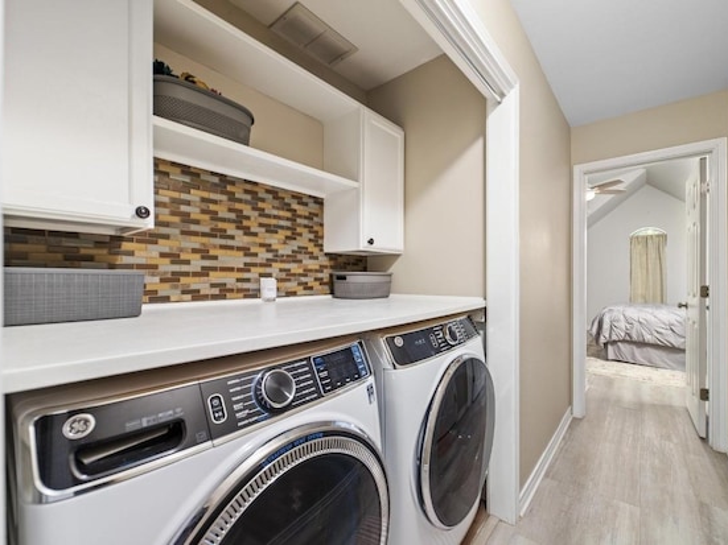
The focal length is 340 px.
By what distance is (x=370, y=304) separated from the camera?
4.90ft

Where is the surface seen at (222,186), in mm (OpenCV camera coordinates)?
(-592, -363, 1468)

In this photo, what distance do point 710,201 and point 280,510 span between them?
305 cm

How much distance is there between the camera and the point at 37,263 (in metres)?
1.04

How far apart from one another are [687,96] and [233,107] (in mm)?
2965

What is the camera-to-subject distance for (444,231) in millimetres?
1782

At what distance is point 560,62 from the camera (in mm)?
1962

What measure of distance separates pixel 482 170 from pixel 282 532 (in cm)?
158

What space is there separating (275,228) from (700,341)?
3.00 metres

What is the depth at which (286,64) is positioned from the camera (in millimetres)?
1377

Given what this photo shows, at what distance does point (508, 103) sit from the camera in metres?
1.51

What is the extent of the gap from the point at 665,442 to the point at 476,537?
5.68 ft

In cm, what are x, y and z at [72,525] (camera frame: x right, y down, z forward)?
(-36, 31, 44)

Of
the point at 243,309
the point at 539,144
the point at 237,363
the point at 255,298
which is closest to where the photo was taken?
the point at 237,363

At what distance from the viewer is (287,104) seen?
1.71 metres

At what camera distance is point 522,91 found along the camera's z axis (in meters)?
1.66

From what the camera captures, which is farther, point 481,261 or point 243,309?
point 481,261

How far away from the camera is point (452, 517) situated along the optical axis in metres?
1.18

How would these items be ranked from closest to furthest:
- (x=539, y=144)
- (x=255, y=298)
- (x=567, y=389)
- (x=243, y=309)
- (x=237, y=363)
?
(x=237, y=363) → (x=243, y=309) → (x=255, y=298) → (x=539, y=144) → (x=567, y=389)

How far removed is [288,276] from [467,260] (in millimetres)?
907

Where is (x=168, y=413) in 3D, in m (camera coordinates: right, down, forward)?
(-0.30, 0.22, 0.55)

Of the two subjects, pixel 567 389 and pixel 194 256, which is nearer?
pixel 194 256

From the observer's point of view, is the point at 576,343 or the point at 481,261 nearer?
the point at 481,261
